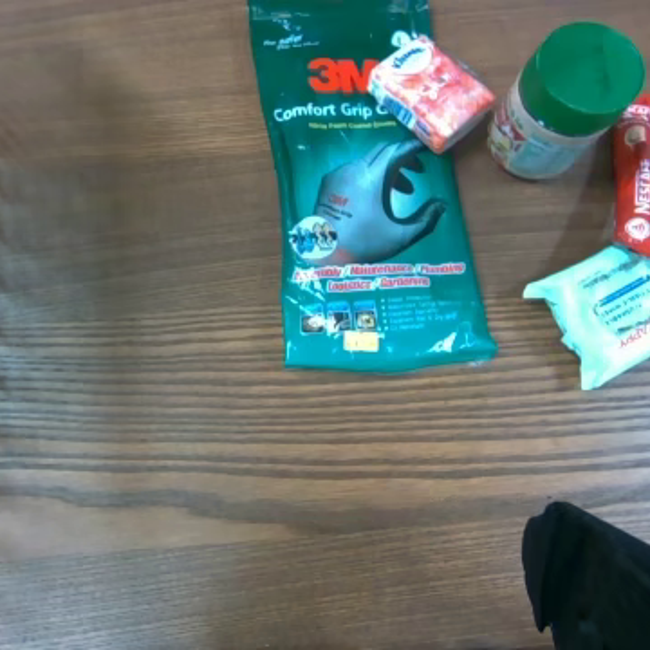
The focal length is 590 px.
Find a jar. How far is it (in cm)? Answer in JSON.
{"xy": [578, 82], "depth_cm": 34.6}
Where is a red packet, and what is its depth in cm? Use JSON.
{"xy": [636, 210], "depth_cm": 37.8}
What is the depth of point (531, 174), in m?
0.41
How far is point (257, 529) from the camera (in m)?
0.37
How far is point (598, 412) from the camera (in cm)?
38.3
